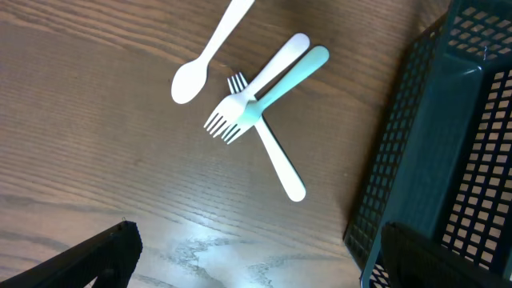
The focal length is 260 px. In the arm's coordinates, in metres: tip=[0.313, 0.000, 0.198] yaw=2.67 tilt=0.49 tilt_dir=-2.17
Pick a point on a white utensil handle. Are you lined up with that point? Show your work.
White utensil handle: pixel (289, 176)
Where the gripper would land: (244, 178)
Error right in the picture ≈ 0.053 m
Error up in the picture ≈ 0.002 m
Picture right, in the arm's axes = (cos(yaw), sin(yaw)) = (cos(2.67), sin(2.67)) = (-0.891, 0.454)
Picture up, in the arm's axes = (-sin(yaw), cos(yaw)) = (-0.454, -0.891)
Move = error right × picture right + error up × picture up = 0.053 × (-0.891, 0.454) + 0.002 × (-0.454, -0.891) = (-0.048, 0.022) m
Target = tip + move = (0.313, 0.000) + (-0.048, 0.022) = (0.265, 0.022) m
Distance to move = √((-0.048)² + 0.022²) = 0.053 m
Lined up (within 0.02 m)? 0.053 ≥ 0.02, so no
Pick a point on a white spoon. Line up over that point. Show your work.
White spoon: pixel (189, 80)
Where the gripper would land: (244, 178)
Error right in the picture ≈ -0.064 m
Error up in the picture ≈ 0.111 m
Picture right, in the arm's axes = (cos(yaw), sin(yaw)) = (cos(2.67), sin(2.67)) = (-0.891, 0.454)
Picture up, in the arm's axes = (-sin(yaw), cos(yaw)) = (-0.454, -0.891)
Move = error right × picture right + error up × picture up = -0.064 × (-0.891, 0.454) + 0.111 × (-0.454, -0.891) = (0.007, -0.128) m
Target = tip + move = (0.313, 0.000) + (0.007, -0.128) = (0.320, -0.128) m
Distance to move = √(0.007² + (-0.128)²) = 0.128 m
Lined up to begin with (within 0.02 m)? 0.128 ≥ 0.02, so no
